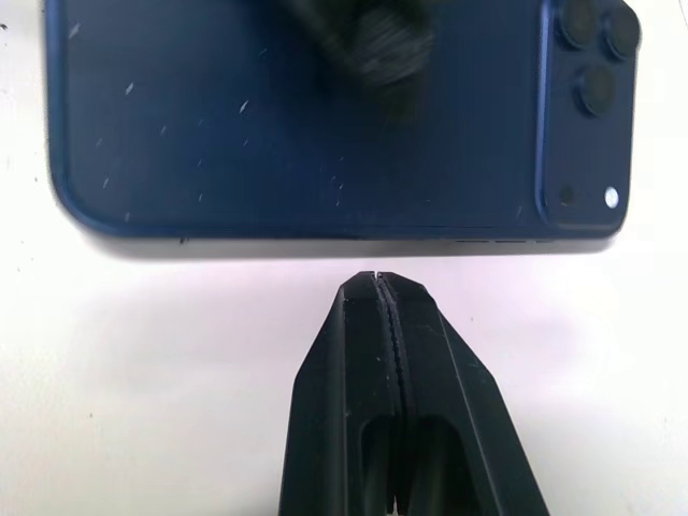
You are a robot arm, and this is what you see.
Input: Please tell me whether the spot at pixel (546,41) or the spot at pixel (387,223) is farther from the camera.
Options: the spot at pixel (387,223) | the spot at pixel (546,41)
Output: the spot at pixel (546,41)
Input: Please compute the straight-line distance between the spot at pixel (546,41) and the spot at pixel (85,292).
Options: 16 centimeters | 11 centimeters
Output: 16 centimeters
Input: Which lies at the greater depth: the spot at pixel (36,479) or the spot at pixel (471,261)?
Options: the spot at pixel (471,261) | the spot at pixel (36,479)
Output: the spot at pixel (471,261)
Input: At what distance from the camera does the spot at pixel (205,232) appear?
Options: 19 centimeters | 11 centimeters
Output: 11 centimeters
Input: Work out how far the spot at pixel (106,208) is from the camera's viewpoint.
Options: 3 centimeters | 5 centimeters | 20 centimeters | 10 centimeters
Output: 10 centimeters
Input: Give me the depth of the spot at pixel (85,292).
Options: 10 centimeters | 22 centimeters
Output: 10 centimeters
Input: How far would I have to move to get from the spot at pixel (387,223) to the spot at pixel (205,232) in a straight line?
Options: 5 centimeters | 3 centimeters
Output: 5 centimeters
